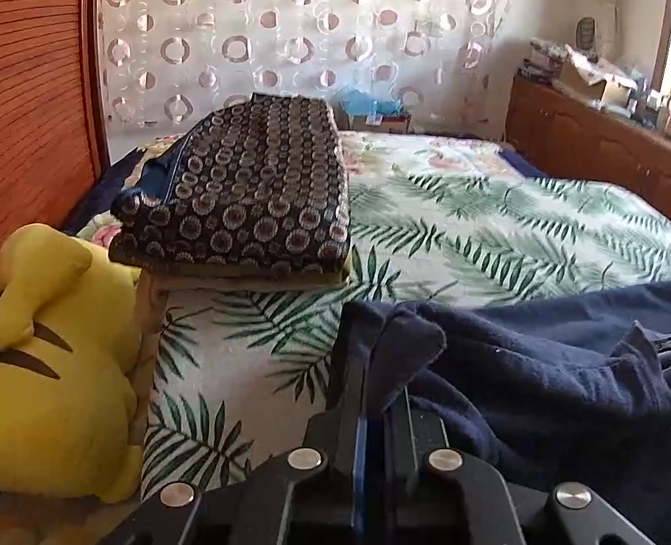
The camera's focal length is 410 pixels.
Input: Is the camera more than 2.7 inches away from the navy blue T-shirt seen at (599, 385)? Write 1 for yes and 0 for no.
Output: 1
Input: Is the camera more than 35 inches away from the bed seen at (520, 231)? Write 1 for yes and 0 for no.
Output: 0
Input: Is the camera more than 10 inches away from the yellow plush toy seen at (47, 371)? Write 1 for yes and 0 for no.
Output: 1
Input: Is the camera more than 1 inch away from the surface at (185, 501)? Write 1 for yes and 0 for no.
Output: 1
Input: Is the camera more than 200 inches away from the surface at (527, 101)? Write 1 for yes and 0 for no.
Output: 0
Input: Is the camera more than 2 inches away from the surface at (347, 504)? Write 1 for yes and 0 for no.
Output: 1
